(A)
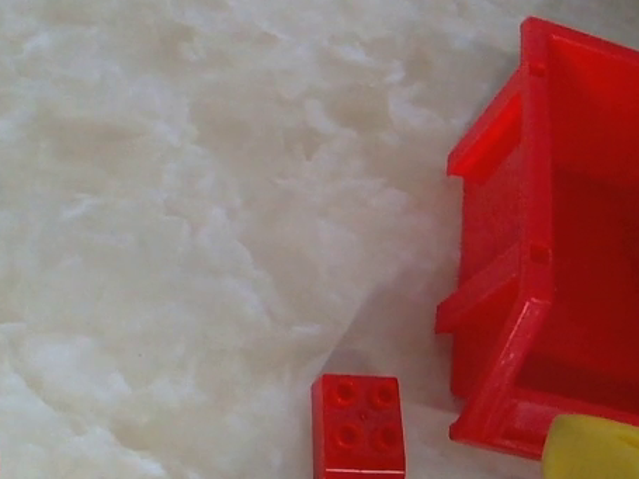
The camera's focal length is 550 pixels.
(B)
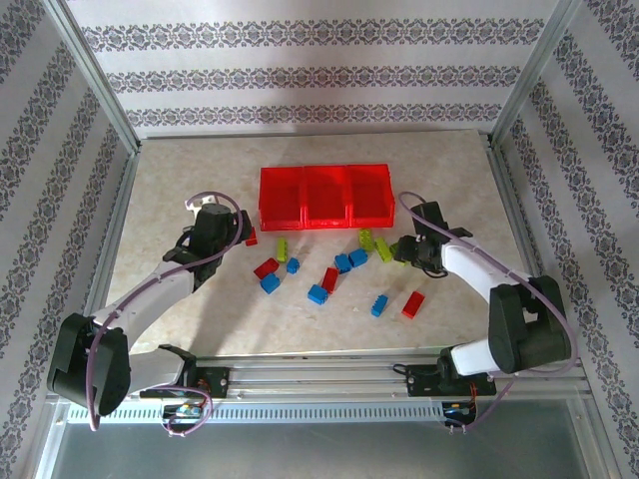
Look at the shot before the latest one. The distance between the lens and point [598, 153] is 30.1 cm.
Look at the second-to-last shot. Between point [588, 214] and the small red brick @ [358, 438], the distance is 18.8 cm.
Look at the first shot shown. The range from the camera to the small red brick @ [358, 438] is 21.0 cm.
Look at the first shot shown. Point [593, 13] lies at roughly 41.1 cm from the camera.
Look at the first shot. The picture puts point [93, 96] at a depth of 27.5 cm.
